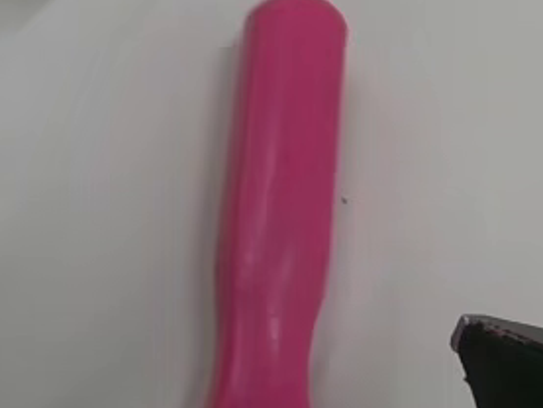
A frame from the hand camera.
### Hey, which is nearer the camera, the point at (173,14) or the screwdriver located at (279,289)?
The screwdriver located at (279,289).

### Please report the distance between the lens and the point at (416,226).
15.0 centimetres.

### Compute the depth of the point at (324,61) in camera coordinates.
14.7 centimetres.

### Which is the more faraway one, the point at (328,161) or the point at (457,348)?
The point at (328,161).

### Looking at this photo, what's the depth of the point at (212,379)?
12.9 centimetres.

